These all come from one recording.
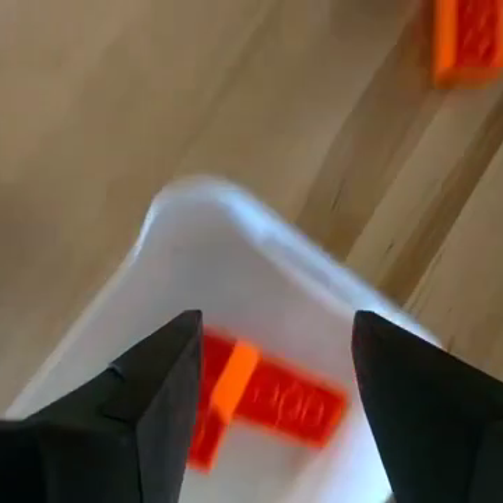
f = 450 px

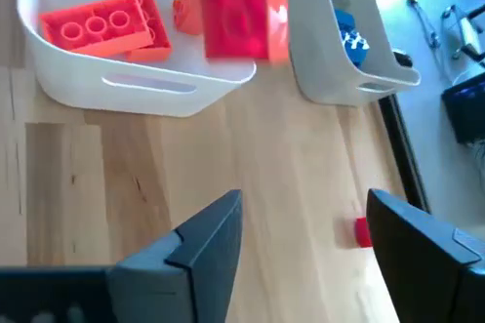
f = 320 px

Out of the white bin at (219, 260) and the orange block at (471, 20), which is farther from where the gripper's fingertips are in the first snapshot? the orange block
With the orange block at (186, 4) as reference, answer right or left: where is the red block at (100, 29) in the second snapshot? left
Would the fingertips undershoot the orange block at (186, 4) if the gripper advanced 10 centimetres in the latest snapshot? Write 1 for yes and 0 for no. 1
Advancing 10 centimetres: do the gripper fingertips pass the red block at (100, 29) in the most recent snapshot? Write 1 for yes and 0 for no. 0
